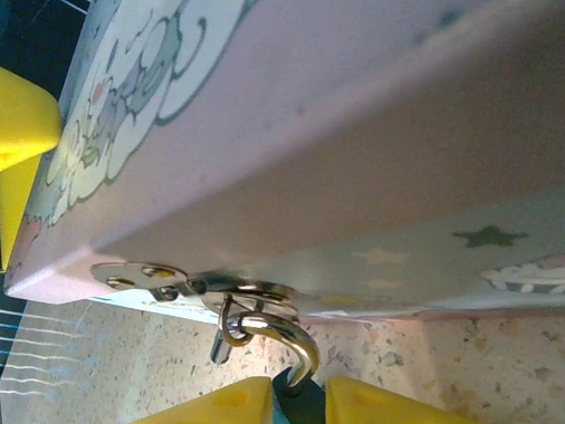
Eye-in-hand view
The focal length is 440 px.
Q: If you measured straight from the surface at (x=383, y=350) to the surface at (x=59, y=295) with a ruler, what would you get? (Unit: inches) No need to be exact. Return JSON.
A: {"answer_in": 3}
Q: Does the surface at (x=558, y=385) lie beyond 4 inches of the camera? Return JSON.
A: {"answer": false}
Q: Check whether the distance from the camera to the surface at (x=476, y=386) exceeds 2 inches. Return JSON.
A: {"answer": true}
Q: quick q: the surface at (x=552, y=326) under 4 inches from the cam? Return JSON.
A: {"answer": true}
Q: Identify whichever of the surface at (x=59, y=295) and the surface at (x=549, y=302) lies farther from the camera. Return JSON.
A: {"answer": "surface at (x=59, y=295)"}
Q: what depth is the surface at (x=415, y=371) at
(Unit: inches) No need to be exact. Return JSON.
A: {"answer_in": 4}
Q: Estimate the camera's range to the surface at (x=383, y=350). (Unit: inches) No need to be exact. Return JSON.
A: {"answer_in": 4}
